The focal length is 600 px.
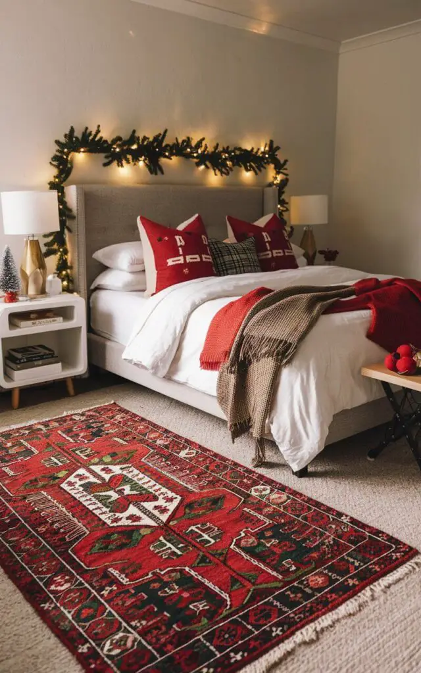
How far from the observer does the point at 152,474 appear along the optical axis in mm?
2709

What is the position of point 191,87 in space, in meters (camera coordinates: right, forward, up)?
(-0.15, 4.62, 1.92)

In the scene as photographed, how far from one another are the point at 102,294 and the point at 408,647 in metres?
2.92

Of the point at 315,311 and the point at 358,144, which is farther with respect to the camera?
the point at 358,144

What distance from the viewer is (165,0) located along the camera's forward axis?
14.1ft

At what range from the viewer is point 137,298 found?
3.79 m

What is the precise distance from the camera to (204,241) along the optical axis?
399cm

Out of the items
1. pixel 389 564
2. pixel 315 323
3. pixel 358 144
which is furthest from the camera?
pixel 358 144

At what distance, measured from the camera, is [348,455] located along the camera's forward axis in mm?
2904

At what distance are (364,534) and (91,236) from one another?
274 cm

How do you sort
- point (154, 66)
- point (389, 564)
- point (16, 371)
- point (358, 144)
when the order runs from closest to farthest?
1. point (389, 564)
2. point (16, 371)
3. point (154, 66)
4. point (358, 144)

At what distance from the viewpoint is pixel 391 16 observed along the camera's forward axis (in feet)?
15.6

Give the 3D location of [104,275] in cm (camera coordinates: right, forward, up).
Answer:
(-72, 410, 42)

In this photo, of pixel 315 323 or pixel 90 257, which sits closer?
pixel 315 323

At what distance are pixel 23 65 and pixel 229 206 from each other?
6.04ft

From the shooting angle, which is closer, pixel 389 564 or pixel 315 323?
pixel 389 564

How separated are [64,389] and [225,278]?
4.52ft

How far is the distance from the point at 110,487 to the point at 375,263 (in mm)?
3889

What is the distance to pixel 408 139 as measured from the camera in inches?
202

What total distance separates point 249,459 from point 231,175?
2.89 metres

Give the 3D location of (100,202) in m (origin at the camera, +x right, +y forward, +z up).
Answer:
(-0.76, 4.10, 0.92)

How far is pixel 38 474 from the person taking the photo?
2713 millimetres

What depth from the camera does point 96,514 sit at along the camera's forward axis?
2379mm
